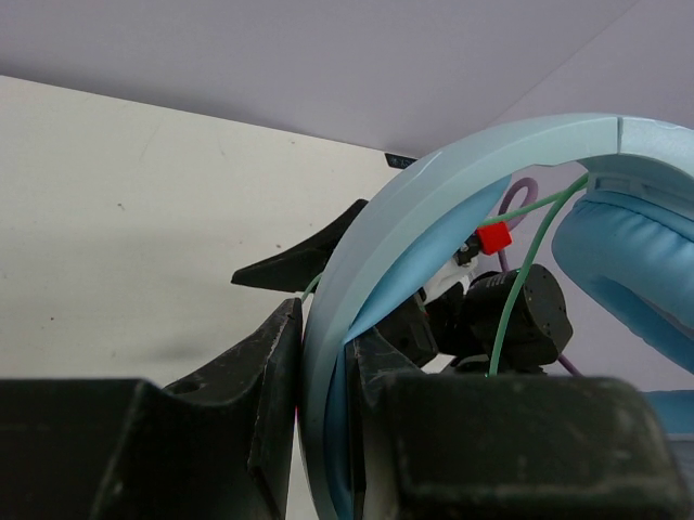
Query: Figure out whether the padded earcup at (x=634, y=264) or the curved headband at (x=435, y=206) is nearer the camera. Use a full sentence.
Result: Comparing the curved headband at (x=435, y=206) with the padded earcup at (x=634, y=264), the nearer to the camera is the curved headband.
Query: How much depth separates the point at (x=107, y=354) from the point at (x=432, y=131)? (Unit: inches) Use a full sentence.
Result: Along the optical axis, the point at (x=432, y=131) lies beyond the point at (x=107, y=354) by 15.4 in.
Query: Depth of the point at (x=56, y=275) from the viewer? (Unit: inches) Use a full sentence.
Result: Along the camera's viewing axis, the point at (x=56, y=275) is 17.3 in out.
